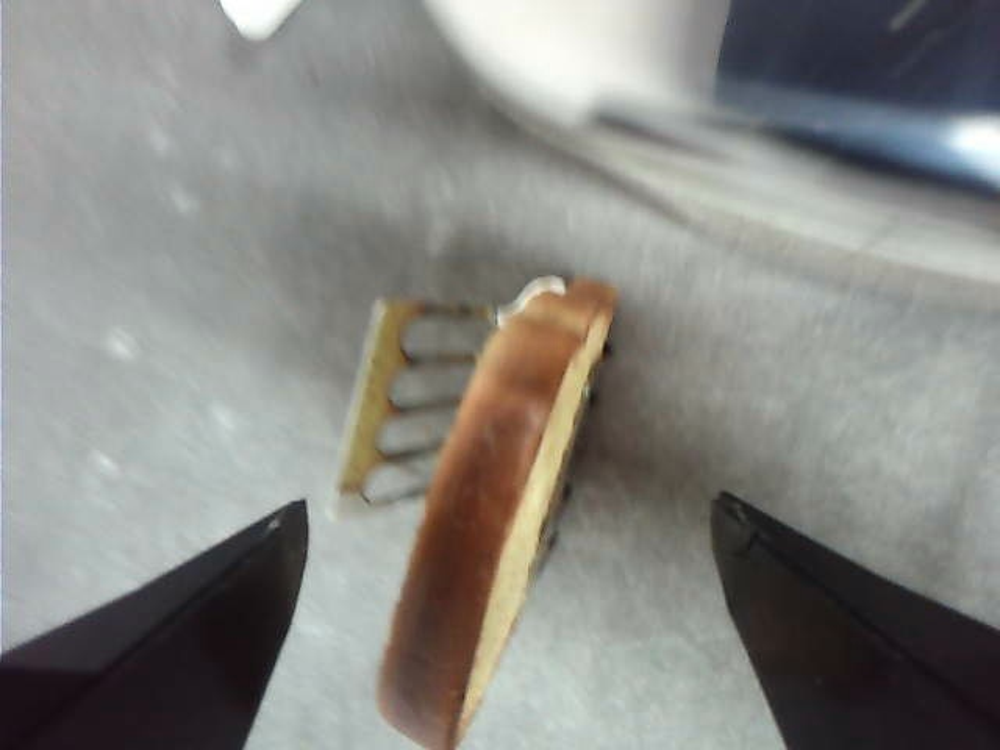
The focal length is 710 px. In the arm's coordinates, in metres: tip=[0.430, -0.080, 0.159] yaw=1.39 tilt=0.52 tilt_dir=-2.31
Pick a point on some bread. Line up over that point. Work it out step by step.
Bread: pixel (492, 516)
Where the gripper would land: (519, 514)
Gap right in the image ≈ -0.005 m
Gap up in the image ≈ 0.000 m
Image right, in the arm's axes = (cos(yaw), sin(yaw)) = (cos(1.39), sin(1.39)) = (0.180, 0.984)
Image up, in the arm's axes = (-sin(yaw), cos(yaw)) = (-0.984, 0.180)
Move = gap right · image right + gap up · image up = -0.005 · (0.180, 0.984) + 0.000 · (-0.984, 0.180) = (-0.001, -0.005) m
Target = tip + move = (0.430, -0.080) + (-0.001, -0.005) = (0.429, -0.085) m
Distance to move = √((-0.001)² + (-0.005)²) = 0.005 m
Lined up to begin with (within 0.02 m)? 0.005 < 0.02, so yes
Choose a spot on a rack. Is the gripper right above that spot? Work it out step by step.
Rack: pixel (410, 410)
Where the gripper would land: (519, 514)
Gap right in the image ≈ -0.108 m
Gap up in the image ≈ 0.000 m
Image right, in the arm's axes = (cos(yaw), sin(yaw)) = (cos(1.39), sin(1.39)) = (0.180, 0.984)
Image up, in the arm's axes = (-sin(yaw), cos(yaw)) = (-0.984, 0.180)
Move = gap right · image right + gap up · image up = -0.108 · (0.180, 0.984) + 0.000 · (-0.984, 0.180) = (-0.019, -0.106) m
Target = tip + move = (0.430, -0.080) + (-0.019, -0.106) = (0.411, -0.186) m
Distance to move = √((-0.019)² + (-0.106)²) = 0.108 m
Lined up (within 0.02 m)? 0.108 ≥ 0.02, so no
